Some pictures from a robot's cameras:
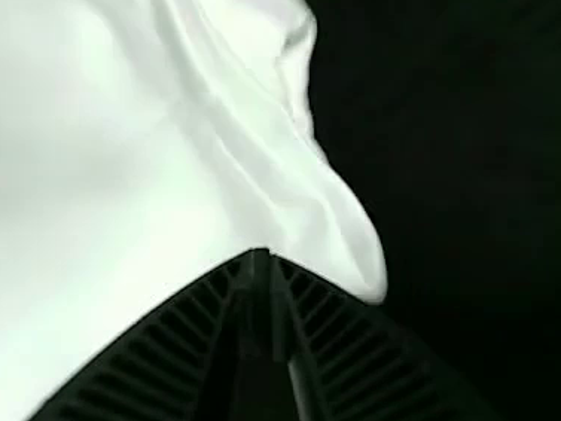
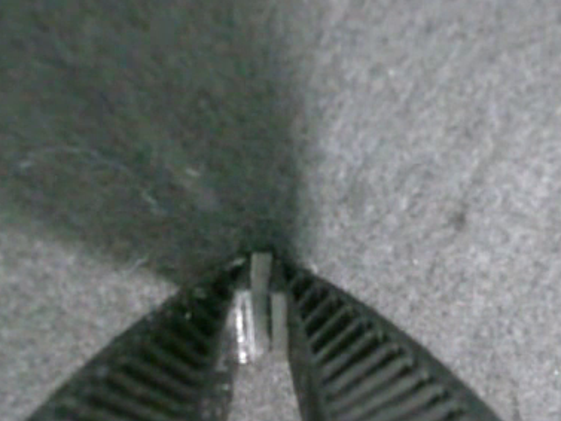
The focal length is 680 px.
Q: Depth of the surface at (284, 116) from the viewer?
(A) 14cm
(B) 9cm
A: (A)
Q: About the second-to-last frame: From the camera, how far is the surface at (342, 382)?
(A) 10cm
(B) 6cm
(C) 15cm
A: (A)
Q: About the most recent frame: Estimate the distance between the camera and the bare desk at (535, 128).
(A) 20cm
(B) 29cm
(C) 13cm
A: (C)
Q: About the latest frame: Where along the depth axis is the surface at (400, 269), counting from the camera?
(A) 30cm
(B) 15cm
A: (B)
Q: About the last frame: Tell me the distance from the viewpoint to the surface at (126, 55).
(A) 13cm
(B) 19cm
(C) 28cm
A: (A)
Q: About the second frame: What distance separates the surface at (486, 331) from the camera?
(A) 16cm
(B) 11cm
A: (A)
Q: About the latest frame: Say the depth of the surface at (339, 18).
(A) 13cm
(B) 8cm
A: (A)
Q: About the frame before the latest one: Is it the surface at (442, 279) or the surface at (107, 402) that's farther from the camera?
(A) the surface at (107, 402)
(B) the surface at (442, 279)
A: (B)
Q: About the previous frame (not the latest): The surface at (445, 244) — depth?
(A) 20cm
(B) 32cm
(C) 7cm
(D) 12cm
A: (A)
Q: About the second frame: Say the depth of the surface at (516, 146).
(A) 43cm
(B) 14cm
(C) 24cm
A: (B)
